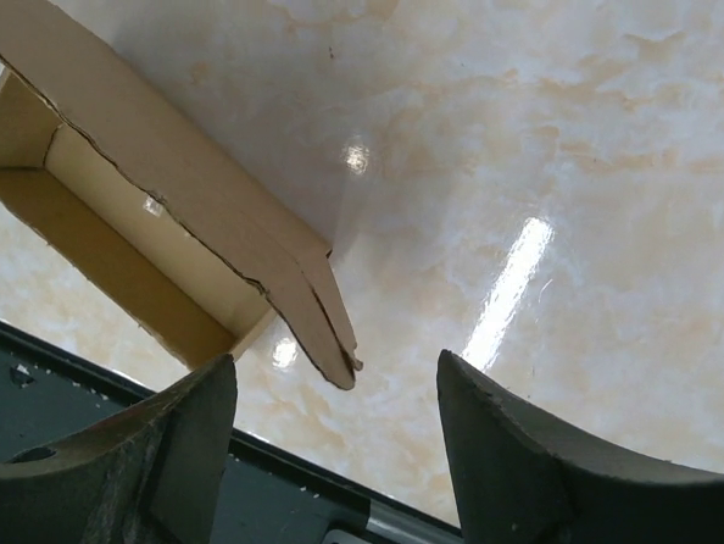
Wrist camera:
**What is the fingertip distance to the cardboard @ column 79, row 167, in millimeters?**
243

